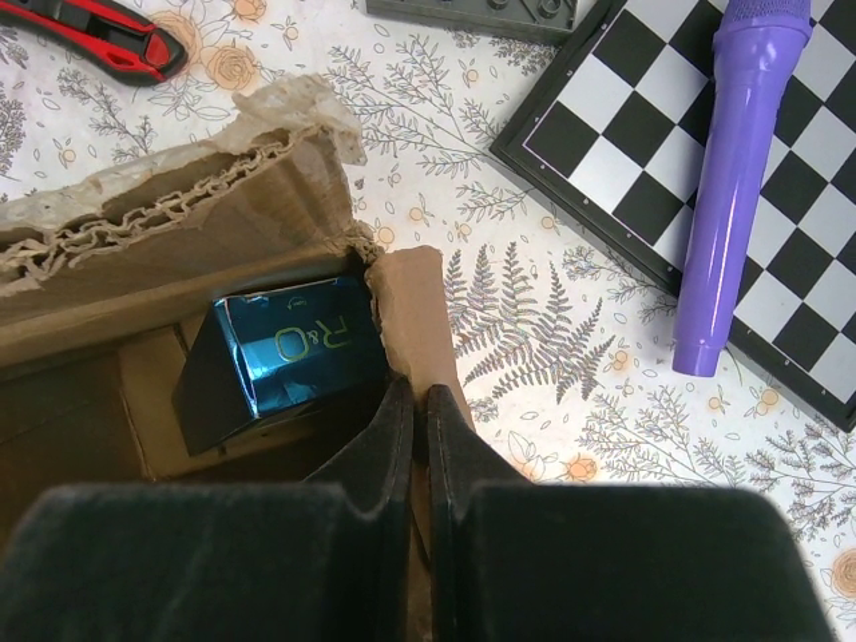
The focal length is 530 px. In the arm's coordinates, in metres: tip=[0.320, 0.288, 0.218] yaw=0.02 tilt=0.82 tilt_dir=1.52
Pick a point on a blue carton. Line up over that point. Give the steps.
Blue carton: pixel (277, 351)
Going straight down, the gripper lands at: (405, 337)
Error right in the picture: about -0.046 m
Error up in the picture: about 0.010 m, ignoring height (the point only appears below the landing spot because of the viewpoint)
Picture right, in the arm's axes = (cos(yaw), sin(yaw)) = (cos(0.02), sin(0.02)) = (1.000, 0.020)
Picture up, in the arm's axes = (-sin(yaw), cos(yaw)) = (-0.020, 1.000)
Move = error right * picture right + error up * picture up = -0.046 * (1.000, 0.020) + 0.010 * (-0.020, 1.000) = (-0.046, 0.009) m
New position = tip + move = (0.320, 0.288) + (-0.046, 0.009) = (0.274, 0.297) m
Distance to move = sqrt((-0.046)^2 + 0.009^2) = 0.047 m
Lined up to begin with (within 0.02 m)? 0.047 >= 0.02, so no
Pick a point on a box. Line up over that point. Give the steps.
Box: pixel (117, 260)
Going straight down, the gripper lands at: (405, 337)
Error right in the picture: about -0.072 m
Error up in the picture: about 0.036 m
Picture right, in the arm's axes = (cos(yaw), sin(yaw)) = (cos(0.02), sin(0.02)) = (1.000, 0.020)
Picture up, in the arm's axes = (-sin(yaw), cos(yaw)) = (-0.020, 1.000)
Move = error right * picture right + error up * picture up = -0.072 * (1.000, 0.020) + 0.036 * (-0.020, 1.000) = (-0.073, 0.035) m
New position = tip + move = (0.320, 0.288) + (-0.073, 0.035) = (0.247, 0.323) m
Distance to move = sqrt((-0.073)^2 + 0.035^2) = 0.081 m
Lined up to begin with (within 0.02 m)? 0.081 >= 0.02, so no
